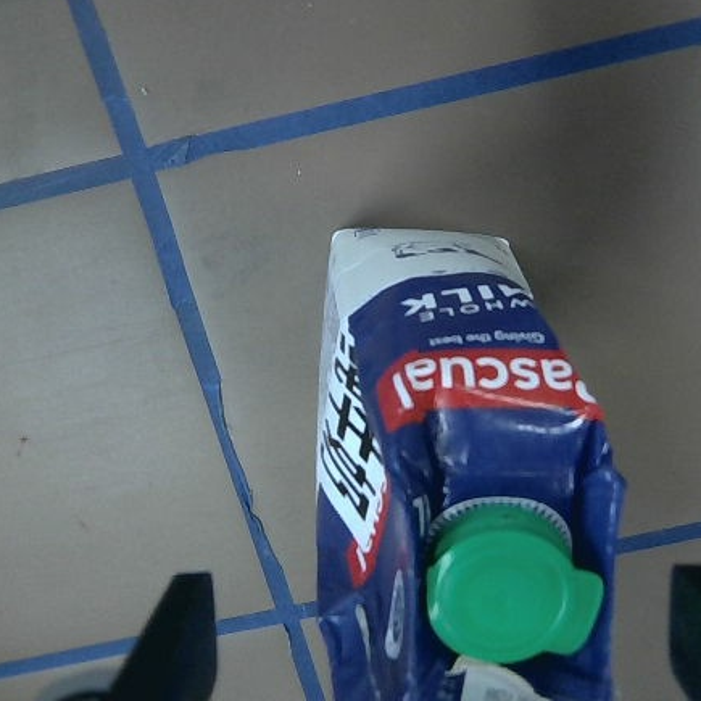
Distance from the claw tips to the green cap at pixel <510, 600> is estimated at 19 millimeters.
